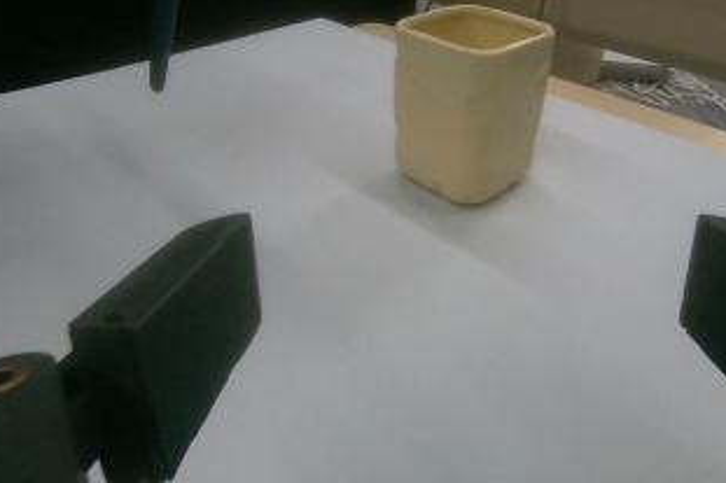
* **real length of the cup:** 0.138 meters
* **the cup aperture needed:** 0.097 meters
